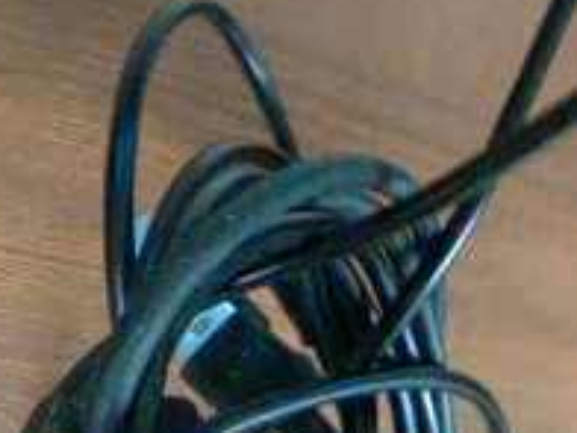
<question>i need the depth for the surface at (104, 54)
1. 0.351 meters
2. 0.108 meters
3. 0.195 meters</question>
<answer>1.</answer>
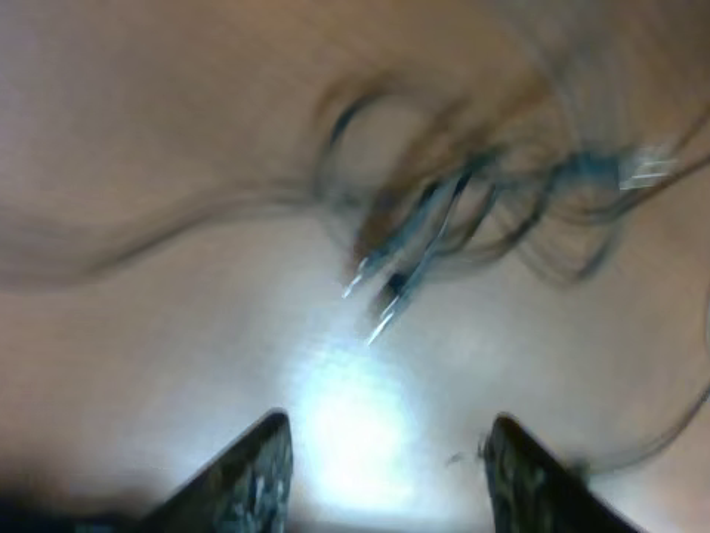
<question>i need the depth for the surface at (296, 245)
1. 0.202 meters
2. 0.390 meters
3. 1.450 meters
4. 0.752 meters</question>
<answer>1.</answer>
